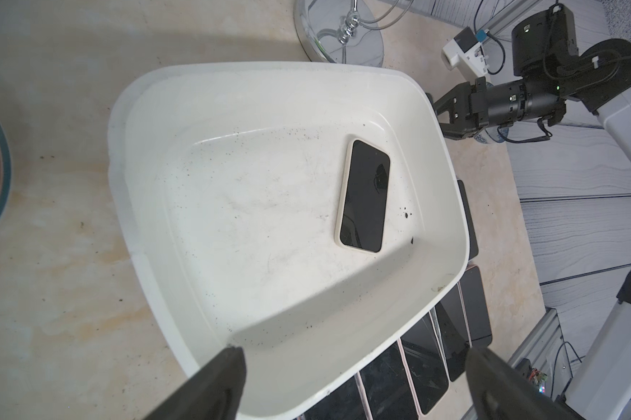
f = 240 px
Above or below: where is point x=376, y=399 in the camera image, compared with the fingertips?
Below.
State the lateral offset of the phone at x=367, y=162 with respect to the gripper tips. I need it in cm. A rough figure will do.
3 cm right.
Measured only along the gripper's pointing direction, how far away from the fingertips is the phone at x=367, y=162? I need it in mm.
280 mm.
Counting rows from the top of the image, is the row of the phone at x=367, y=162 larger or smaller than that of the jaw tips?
Smaller.
